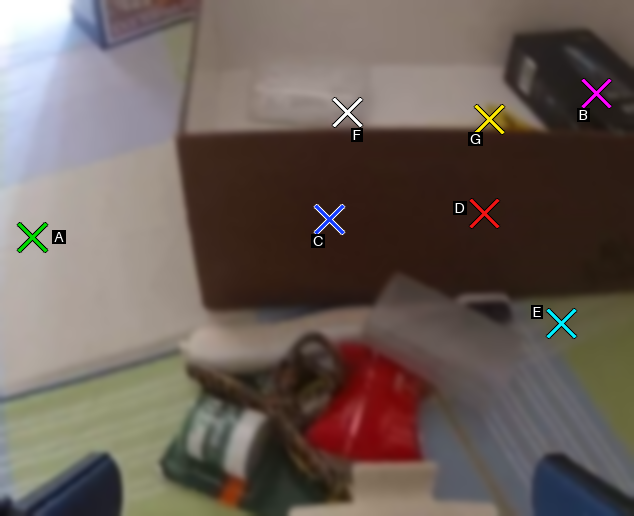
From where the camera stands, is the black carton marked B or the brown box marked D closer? The brown box
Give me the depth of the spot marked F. 46.1 cm
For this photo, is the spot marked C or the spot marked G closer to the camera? The spot marked C
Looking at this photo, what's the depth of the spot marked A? 40.1 cm
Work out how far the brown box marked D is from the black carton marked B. 19.4 cm
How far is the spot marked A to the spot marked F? 23.1 cm
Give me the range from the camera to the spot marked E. 36.2 cm
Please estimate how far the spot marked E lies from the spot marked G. 16.0 cm
